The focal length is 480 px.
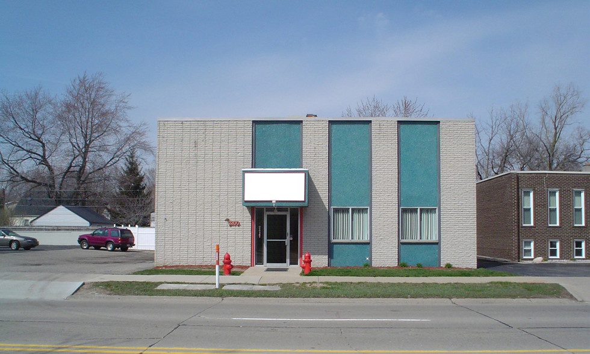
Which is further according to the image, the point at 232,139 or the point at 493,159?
the point at 493,159

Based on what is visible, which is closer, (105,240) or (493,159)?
(105,240)

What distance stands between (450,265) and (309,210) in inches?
243

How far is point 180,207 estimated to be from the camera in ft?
64.5

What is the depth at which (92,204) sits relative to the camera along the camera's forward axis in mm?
53812

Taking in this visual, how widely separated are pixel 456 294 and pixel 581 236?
52.1 feet

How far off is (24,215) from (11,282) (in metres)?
41.5

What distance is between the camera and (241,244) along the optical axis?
19453 mm

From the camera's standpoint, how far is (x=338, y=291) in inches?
542

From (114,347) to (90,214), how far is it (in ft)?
150

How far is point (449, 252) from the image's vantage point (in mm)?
19609

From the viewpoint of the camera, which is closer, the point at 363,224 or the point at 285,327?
the point at 285,327

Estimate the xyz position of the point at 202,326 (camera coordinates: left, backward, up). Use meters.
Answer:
(1.78, -9.17, -2.88)

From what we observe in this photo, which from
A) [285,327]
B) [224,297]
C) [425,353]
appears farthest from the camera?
[224,297]

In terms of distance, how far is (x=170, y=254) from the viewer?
19.5 m

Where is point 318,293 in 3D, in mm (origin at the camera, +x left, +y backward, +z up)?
(-651, -13367, -3273)

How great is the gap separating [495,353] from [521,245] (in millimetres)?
19643

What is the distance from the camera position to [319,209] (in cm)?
1959

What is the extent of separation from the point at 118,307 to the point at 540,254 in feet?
71.2

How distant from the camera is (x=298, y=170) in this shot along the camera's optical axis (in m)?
18.8

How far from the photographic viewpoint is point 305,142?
65.0ft

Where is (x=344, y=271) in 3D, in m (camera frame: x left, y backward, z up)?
(-1.80, -17.47, -3.48)

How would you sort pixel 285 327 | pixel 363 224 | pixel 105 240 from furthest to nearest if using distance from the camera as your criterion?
pixel 105 240 > pixel 363 224 > pixel 285 327
